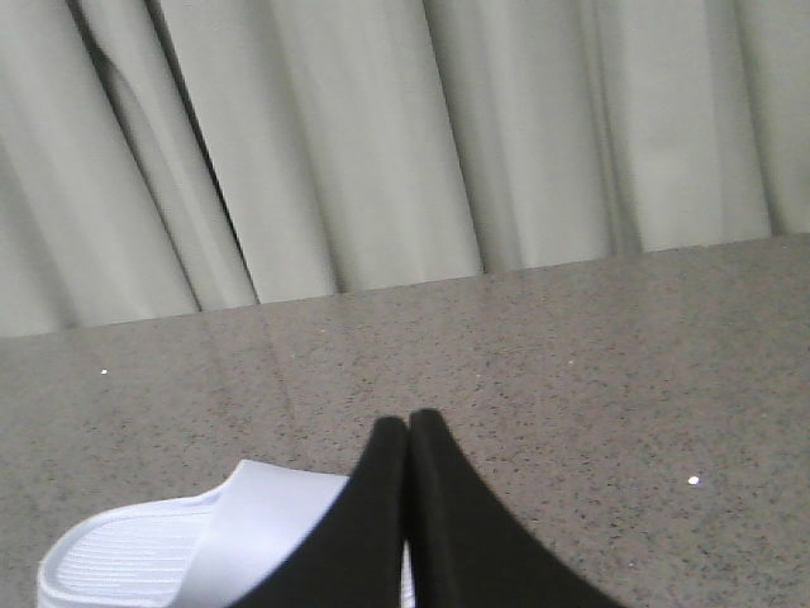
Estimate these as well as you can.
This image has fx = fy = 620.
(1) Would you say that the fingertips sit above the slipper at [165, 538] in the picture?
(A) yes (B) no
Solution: A
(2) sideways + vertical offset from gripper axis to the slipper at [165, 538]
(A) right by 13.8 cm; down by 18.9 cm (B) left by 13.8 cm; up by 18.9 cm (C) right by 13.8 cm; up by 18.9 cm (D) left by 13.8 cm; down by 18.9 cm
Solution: D
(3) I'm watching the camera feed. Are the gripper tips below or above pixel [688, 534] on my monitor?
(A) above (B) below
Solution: A
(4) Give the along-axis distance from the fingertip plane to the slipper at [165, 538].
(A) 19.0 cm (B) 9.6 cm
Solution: A
